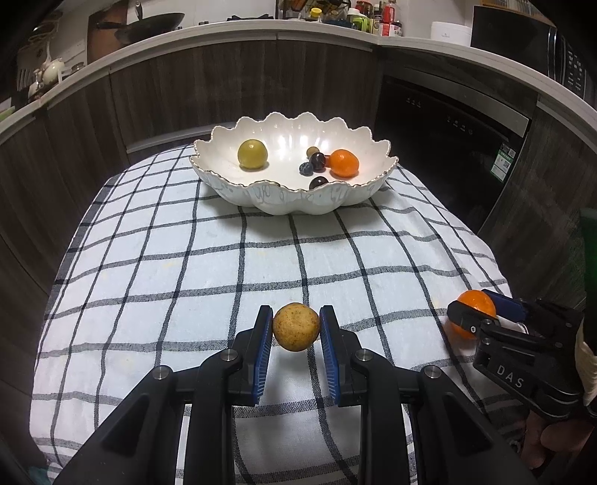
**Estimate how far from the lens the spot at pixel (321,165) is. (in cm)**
Roughly 32.9cm.

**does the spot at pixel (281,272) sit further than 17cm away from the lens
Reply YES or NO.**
YES.

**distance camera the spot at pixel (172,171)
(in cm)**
I'd estimate 34.7cm.

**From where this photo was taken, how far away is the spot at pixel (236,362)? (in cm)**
It's roughly 7.1cm from the lens.

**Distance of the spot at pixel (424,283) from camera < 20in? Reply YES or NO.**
YES.

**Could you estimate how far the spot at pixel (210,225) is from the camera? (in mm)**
The depth is 259mm.

